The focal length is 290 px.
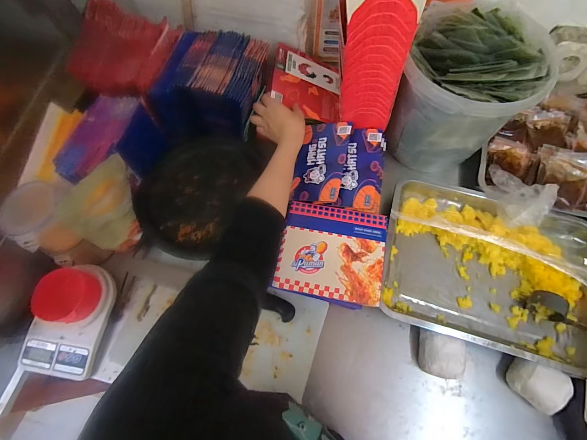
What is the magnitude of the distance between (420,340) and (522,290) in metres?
0.235

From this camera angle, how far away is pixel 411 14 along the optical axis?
37.3 centimetres

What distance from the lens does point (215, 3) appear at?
2.098ft

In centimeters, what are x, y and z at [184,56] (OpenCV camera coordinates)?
(-22.1, -33.2, 59.1)

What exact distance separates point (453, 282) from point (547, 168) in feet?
0.970

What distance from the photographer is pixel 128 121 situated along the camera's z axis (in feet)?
1.752

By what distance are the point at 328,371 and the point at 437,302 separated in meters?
0.247

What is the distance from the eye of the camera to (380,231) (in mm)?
515

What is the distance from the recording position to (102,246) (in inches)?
22.47

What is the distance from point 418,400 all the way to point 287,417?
0.327 meters

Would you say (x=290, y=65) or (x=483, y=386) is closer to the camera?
(x=483, y=386)

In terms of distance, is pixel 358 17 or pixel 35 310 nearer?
pixel 358 17

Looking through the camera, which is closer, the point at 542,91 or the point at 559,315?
the point at 542,91

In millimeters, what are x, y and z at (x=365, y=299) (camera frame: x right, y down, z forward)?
(118, 130, 476)

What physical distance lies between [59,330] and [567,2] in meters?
1.111

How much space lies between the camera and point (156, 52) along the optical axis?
593 mm

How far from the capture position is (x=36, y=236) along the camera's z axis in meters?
0.467

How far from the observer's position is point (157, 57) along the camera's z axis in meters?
0.592

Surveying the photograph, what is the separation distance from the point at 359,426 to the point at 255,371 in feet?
0.646

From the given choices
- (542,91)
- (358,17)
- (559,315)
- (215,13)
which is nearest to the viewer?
(358,17)

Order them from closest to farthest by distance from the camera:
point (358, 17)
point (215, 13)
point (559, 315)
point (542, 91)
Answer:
point (358, 17) → point (542, 91) → point (559, 315) → point (215, 13)

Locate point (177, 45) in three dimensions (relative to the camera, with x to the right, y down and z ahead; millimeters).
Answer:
(-241, -364, 605)

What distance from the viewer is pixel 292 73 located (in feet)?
2.078
